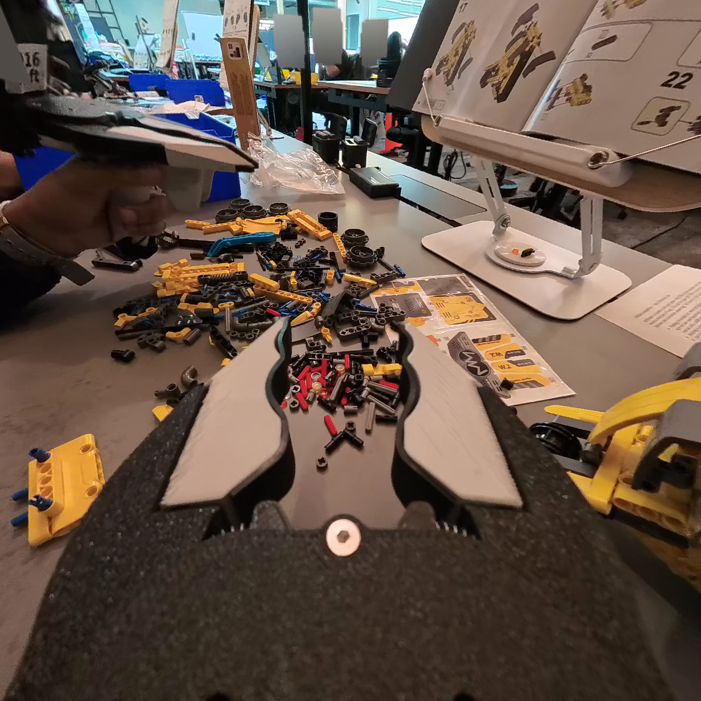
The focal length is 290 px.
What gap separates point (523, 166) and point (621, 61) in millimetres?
79

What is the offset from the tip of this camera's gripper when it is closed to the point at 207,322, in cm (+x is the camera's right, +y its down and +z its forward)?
(-13.7, -1.2, 13.1)

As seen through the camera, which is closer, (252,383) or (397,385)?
(252,383)

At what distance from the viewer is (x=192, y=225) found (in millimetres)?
434

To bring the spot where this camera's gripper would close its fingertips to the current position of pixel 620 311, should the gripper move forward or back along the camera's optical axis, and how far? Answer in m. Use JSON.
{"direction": "forward", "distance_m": 0.164}

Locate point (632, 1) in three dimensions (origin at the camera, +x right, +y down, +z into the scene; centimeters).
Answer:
(18.3, -22.6, 19.1)

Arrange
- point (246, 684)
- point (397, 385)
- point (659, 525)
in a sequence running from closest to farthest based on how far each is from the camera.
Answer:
point (246, 684)
point (659, 525)
point (397, 385)

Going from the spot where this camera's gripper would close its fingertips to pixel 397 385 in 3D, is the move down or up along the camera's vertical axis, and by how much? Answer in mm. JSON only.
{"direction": "down", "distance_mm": 42}

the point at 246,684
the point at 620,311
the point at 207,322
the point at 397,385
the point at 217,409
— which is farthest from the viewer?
the point at 620,311

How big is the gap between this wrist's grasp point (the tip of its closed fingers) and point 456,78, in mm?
355

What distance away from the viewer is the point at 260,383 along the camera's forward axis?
0.093 m

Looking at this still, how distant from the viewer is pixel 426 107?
363 mm

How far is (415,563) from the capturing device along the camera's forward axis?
49mm

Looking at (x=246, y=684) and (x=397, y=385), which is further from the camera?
(x=397, y=385)

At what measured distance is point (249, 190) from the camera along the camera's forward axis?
571mm

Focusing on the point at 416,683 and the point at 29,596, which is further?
the point at 29,596

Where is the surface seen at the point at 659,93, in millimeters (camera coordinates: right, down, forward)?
(192, -160, 183)

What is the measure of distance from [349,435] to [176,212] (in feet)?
1.622

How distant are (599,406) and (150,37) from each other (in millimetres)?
5631

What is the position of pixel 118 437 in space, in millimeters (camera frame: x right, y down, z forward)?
(-157, 59, 199)

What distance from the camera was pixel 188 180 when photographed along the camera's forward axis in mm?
252

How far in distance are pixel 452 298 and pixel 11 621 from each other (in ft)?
1.238

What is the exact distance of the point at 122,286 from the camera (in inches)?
12.88

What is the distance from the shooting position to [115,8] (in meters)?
3.992

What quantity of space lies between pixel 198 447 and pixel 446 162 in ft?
7.407

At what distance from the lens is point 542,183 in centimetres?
213.5

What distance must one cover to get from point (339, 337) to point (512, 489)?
0.707ft
